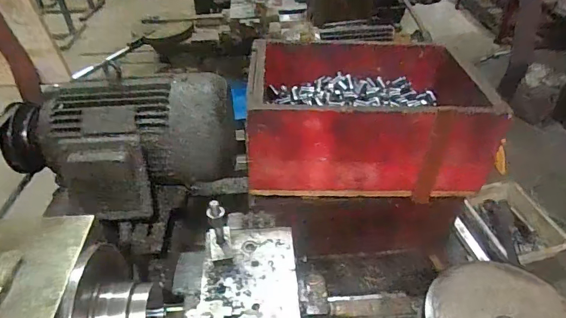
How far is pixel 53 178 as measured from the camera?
0.740 m

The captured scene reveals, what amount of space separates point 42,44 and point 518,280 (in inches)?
37.07

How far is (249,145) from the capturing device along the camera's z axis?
57.7 centimetres

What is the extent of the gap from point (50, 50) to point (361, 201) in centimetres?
70.1

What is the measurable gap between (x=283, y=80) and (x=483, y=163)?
56.7 cm

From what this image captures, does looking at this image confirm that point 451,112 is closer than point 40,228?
No

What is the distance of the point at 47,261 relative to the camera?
0.405 metres

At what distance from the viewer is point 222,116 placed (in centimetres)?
68.8

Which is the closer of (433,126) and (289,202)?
(433,126)

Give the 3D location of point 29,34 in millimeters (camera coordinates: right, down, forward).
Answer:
(-499, -246, 817)

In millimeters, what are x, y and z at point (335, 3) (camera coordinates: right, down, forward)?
(153, -454, 1211)

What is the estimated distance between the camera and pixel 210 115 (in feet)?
2.198

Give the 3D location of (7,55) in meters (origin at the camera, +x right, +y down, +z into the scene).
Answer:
(-0.555, -0.208, 0.836)

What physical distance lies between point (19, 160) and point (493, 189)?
0.887m

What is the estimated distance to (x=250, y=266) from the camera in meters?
0.511

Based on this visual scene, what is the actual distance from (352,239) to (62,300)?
1.532 ft

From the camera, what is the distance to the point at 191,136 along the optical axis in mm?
673

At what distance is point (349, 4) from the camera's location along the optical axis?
47.19 inches

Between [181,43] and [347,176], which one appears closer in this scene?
[347,176]

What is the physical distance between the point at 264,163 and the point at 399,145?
0.193 metres

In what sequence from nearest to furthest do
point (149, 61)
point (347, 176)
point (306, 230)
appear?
point (347, 176) → point (306, 230) → point (149, 61)

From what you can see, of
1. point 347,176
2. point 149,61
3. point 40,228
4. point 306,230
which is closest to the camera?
point 40,228

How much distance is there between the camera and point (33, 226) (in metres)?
0.444
